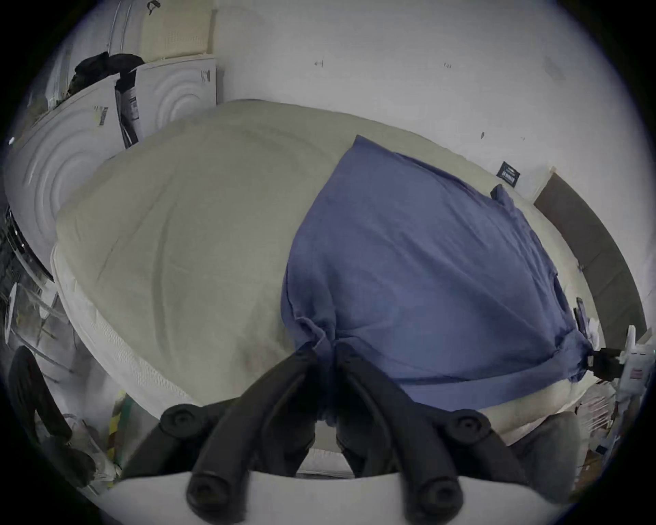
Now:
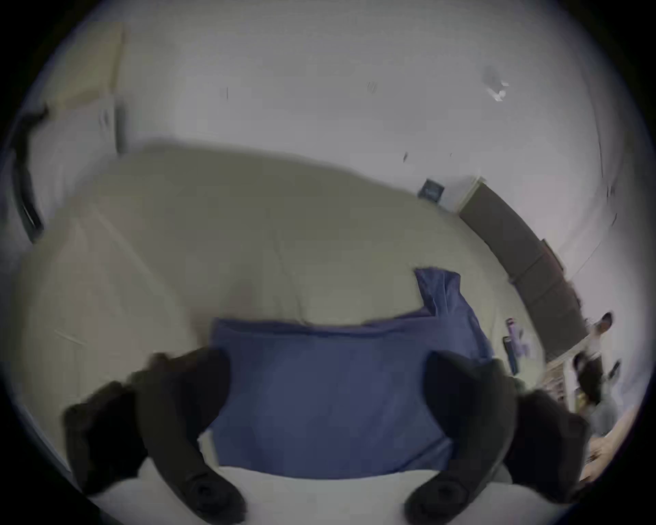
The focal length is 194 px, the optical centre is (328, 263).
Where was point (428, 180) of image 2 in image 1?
[505, 163]
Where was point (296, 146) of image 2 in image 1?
[385, 118]
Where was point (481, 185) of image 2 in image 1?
[553, 174]
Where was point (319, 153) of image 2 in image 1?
[406, 125]
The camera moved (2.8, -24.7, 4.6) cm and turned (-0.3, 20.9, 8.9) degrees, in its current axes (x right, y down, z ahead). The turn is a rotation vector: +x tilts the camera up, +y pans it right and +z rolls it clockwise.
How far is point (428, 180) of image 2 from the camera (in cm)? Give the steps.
In image 1: (505, 163)
Lens distortion: too large to triangulate
Depth: about 105.3 cm
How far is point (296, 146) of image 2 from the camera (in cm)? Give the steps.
In image 1: (385, 118)
Lens distortion: too large to triangulate
Depth: about 81.5 cm
